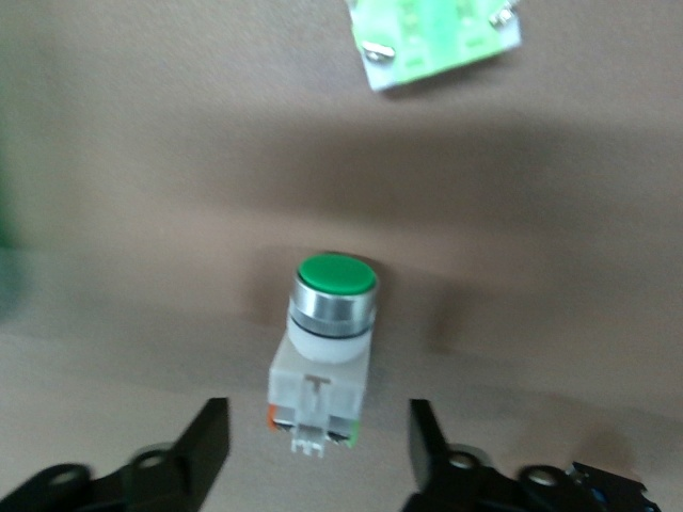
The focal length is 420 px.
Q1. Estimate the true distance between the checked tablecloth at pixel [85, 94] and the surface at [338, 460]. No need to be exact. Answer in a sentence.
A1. I can't find the checked tablecloth in this picture.

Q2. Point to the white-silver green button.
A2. [326, 341]

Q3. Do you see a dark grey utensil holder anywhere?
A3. No.

